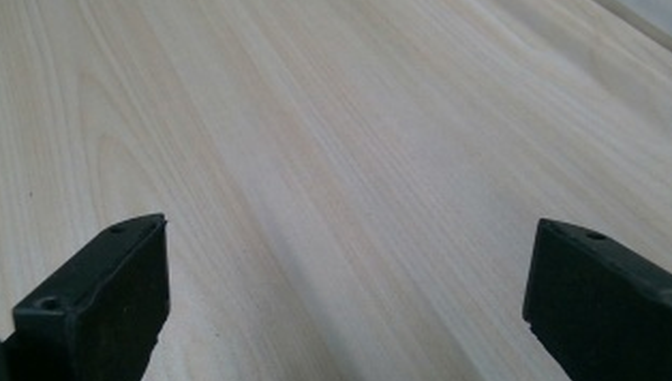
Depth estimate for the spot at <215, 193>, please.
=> 16.5 centimeters
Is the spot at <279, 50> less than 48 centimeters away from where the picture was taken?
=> yes
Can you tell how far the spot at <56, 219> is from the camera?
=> 16.6 centimeters
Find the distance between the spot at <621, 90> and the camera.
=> 17.1 centimeters
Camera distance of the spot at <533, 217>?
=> 15.0 centimeters
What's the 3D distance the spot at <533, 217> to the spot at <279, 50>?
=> 12.0 centimeters
